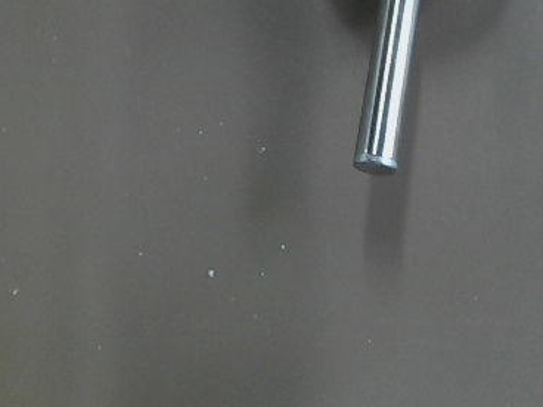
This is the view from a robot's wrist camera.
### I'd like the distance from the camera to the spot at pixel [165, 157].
0.351 meters.

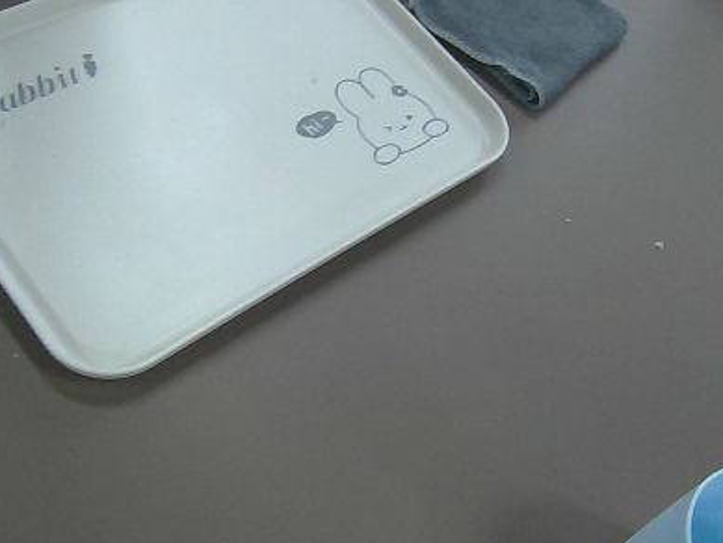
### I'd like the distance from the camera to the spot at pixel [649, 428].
0.464 meters.

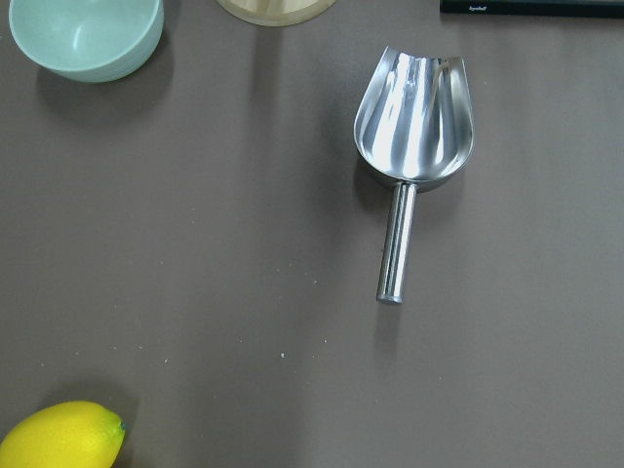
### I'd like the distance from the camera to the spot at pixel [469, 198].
0.391 meters.

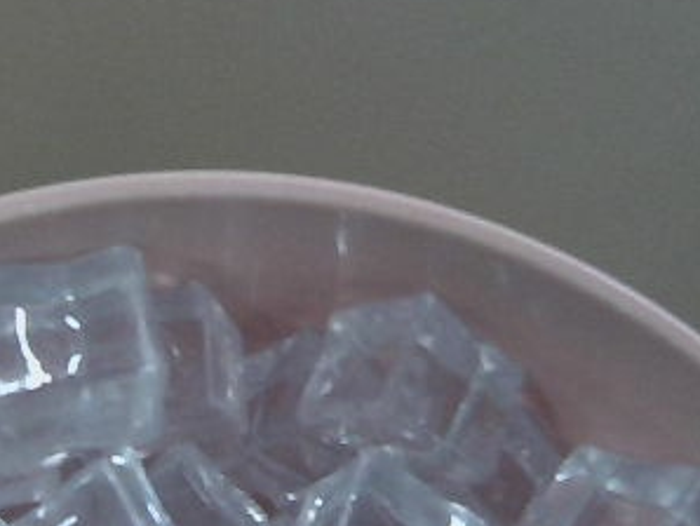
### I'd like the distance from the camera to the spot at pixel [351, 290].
0.159 meters.

